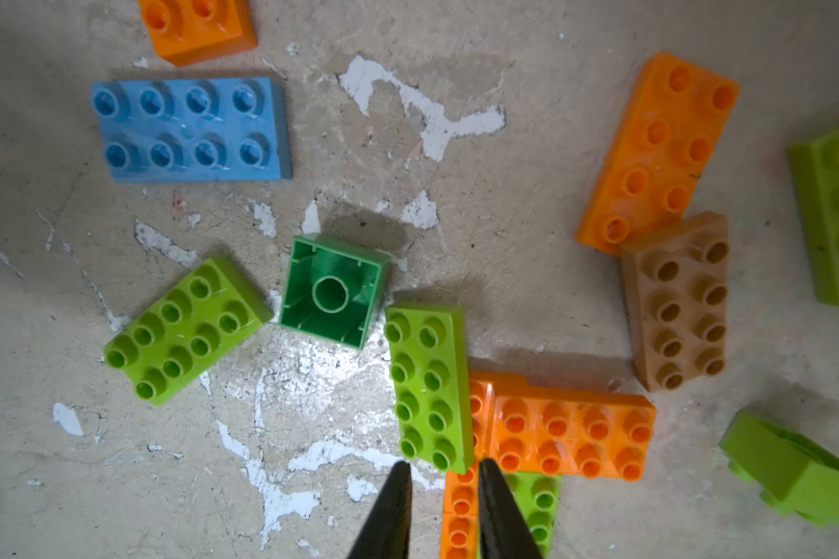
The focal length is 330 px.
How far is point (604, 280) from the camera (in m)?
0.137
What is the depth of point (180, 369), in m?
0.134
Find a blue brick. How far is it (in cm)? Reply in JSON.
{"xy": [182, 129], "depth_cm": 11.7}
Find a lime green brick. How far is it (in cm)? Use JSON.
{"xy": [201, 320], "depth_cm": 13.4}
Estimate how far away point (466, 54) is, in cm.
12.0
